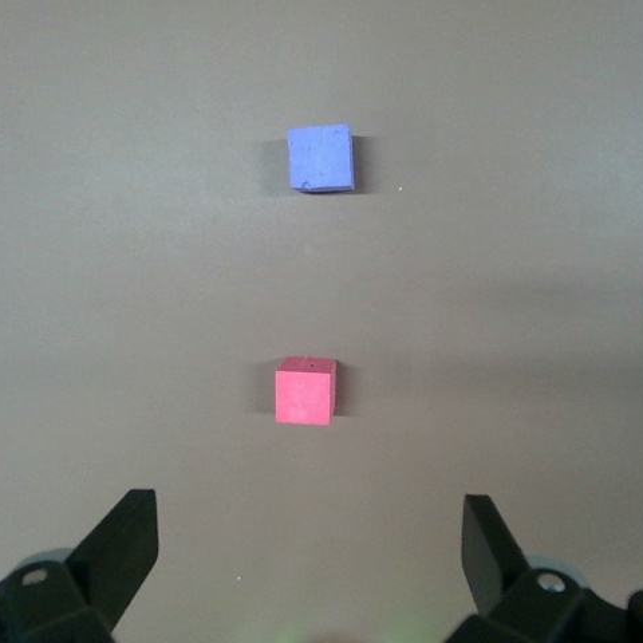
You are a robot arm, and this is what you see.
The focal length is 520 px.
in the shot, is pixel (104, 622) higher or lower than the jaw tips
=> Lower.
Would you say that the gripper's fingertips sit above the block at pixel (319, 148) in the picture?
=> No.
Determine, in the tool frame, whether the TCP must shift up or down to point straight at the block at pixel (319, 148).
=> Up.
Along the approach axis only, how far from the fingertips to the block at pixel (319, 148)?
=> About 14.4 in.
